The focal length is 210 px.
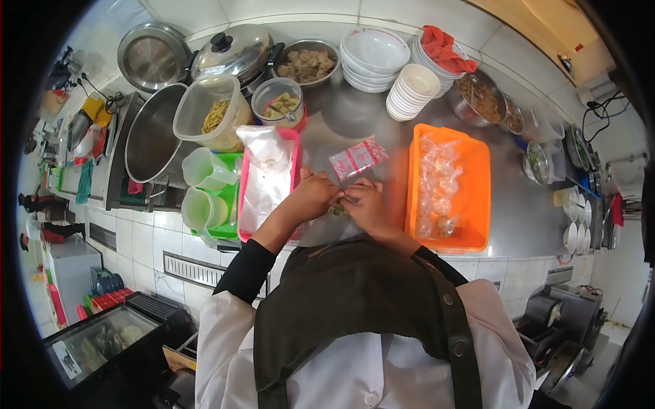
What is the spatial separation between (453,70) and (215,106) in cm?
62.7

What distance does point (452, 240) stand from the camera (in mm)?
532

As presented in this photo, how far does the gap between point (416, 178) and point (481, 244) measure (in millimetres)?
260

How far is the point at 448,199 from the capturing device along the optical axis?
46.6 centimetres

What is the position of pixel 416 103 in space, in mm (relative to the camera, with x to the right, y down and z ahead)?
(186, -266, 425)

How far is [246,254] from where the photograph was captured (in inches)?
13.11

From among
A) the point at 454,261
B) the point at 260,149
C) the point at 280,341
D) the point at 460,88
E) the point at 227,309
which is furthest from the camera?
the point at 454,261

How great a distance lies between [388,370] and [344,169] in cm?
46.6

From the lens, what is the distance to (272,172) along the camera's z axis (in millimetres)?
498

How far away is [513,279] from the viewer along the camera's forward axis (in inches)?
61.61

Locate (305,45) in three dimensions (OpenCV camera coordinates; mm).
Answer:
(-104, -532, 495)

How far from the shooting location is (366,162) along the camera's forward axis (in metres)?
0.535

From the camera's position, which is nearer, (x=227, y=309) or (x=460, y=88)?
(x=227, y=309)

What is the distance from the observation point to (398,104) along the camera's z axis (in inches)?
18.39

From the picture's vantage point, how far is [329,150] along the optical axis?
0.531m

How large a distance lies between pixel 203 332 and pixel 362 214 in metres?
0.349

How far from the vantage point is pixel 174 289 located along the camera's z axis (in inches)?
55.49

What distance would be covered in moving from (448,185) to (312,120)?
0.401m

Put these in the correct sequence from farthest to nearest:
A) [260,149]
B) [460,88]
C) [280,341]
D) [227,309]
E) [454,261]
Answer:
[454,261] > [460,88] > [260,149] > [227,309] > [280,341]

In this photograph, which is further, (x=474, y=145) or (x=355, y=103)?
(x=355, y=103)

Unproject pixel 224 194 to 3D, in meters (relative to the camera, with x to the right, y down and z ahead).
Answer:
(-0.318, -0.055, 0.521)

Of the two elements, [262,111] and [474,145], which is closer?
[474,145]

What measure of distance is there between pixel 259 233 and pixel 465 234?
0.538m
